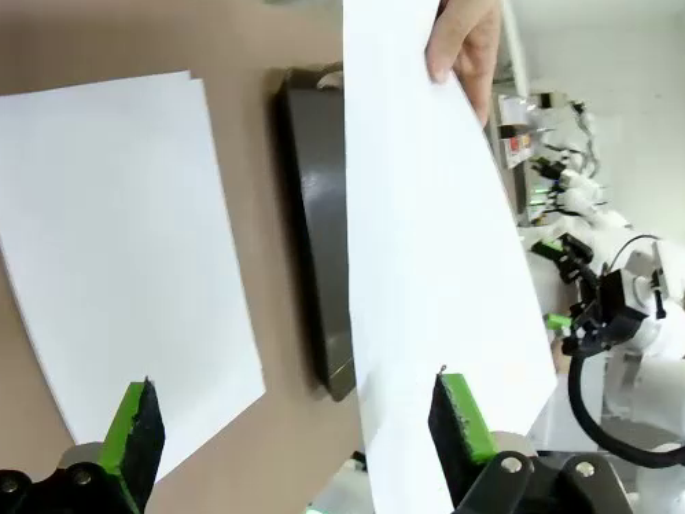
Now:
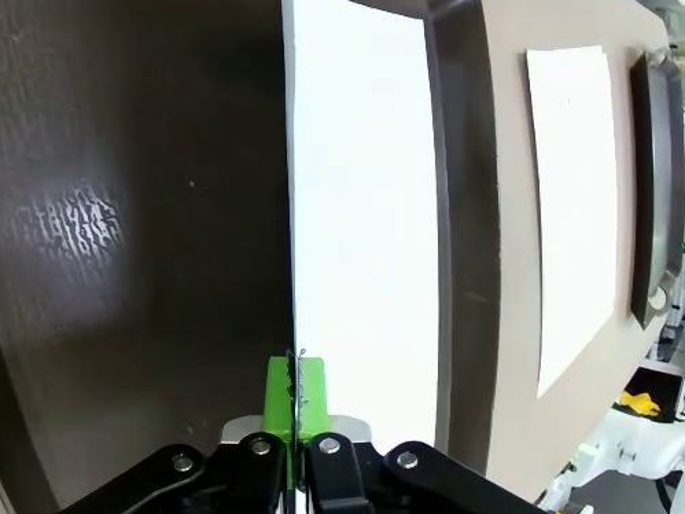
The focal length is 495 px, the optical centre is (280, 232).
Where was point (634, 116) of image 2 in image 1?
[279, 150]
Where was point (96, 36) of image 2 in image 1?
out of view
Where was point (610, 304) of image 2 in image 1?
[258, 383]
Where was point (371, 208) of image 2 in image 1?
out of view
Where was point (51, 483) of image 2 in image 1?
out of view
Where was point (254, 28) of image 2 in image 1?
out of view
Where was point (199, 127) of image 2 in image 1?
out of view
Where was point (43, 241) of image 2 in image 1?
out of view
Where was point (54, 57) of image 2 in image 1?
out of view
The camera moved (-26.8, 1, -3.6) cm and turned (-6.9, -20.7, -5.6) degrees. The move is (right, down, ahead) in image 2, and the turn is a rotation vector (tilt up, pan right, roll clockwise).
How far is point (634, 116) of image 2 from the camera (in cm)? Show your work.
In image 1: (279, 150)
Lens distortion: too large to triangulate
Estimated depth ~ 51.8 cm
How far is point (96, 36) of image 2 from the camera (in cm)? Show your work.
In image 1: out of view, so can't triangulate
Estimated depth ~ 16.7 cm
